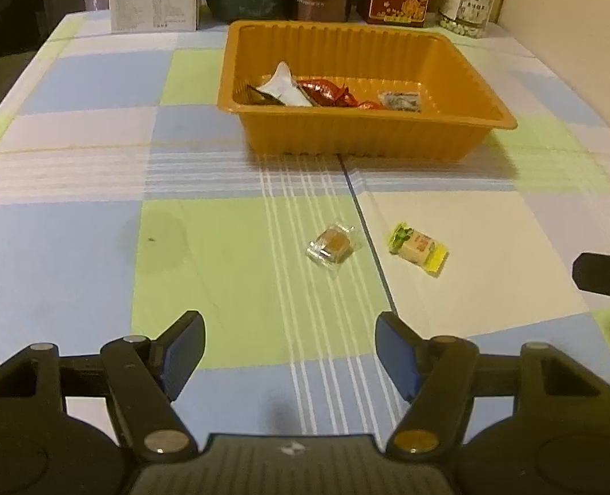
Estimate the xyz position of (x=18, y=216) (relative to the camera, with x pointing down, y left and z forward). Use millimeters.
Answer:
(-22, 240, 300)

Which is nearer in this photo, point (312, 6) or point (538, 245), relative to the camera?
point (538, 245)

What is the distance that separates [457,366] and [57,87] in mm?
524

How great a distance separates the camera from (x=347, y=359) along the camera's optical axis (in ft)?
0.863

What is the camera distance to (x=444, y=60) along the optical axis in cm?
45.9

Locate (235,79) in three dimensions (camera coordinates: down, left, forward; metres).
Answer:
(-0.151, 0.063, 0.361)

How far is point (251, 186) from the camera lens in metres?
0.357

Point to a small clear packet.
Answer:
(400, 101)

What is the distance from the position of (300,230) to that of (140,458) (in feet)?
0.907

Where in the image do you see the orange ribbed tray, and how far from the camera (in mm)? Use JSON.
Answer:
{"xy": [363, 129], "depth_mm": 357}

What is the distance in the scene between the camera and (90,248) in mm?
291

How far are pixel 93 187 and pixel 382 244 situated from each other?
0.806ft

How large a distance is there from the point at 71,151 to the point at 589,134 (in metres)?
0.650

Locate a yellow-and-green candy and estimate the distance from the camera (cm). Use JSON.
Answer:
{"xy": [419, 247], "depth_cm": 31.4}

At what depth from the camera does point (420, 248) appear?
0.314 m

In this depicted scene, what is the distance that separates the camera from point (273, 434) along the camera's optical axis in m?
0.226

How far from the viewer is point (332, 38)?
0.466m

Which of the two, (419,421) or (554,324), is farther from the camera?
(554,324)

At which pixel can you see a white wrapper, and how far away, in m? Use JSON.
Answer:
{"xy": [283, 84], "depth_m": 0.405}

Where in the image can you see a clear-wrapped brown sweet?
(330,246)

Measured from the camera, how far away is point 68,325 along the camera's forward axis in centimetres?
24.8

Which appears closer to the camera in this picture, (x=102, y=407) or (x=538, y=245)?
(x=102, y=407)
